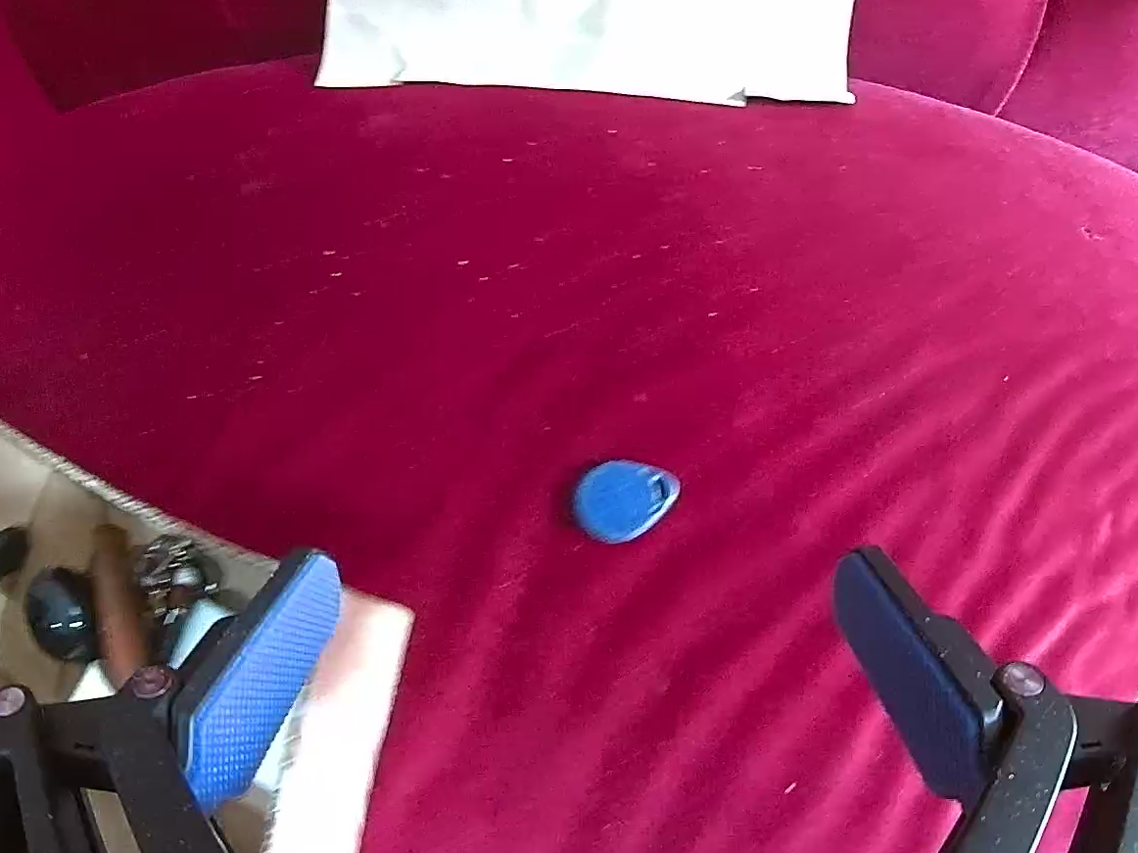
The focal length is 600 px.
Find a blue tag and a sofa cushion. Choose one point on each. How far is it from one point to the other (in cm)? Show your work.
Blue tag: pixel (625, 500), depth ≈ 19.8 cm
Sofa cushion: pixel (797, 285), depth ≈ 23.8 cm
Gap across the image ≈ 10.9 cm
Depth gap = 23.8 - 19.8 = 4.0 cm
Total distance = √(gap across the image² + depth gap²) = √(10.9² + 4.0²) = 11.6 cm
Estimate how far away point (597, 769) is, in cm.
16.4
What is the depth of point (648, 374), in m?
0.22
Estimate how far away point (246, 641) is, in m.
0.07
